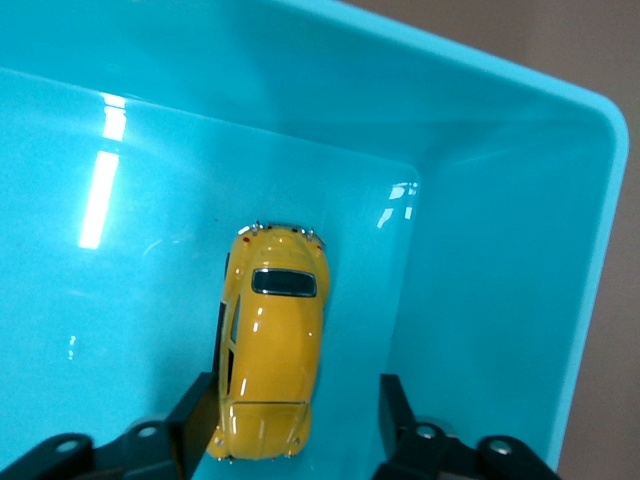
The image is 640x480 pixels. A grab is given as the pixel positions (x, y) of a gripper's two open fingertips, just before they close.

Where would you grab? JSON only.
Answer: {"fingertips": [[188, 328], [330, 336]]}

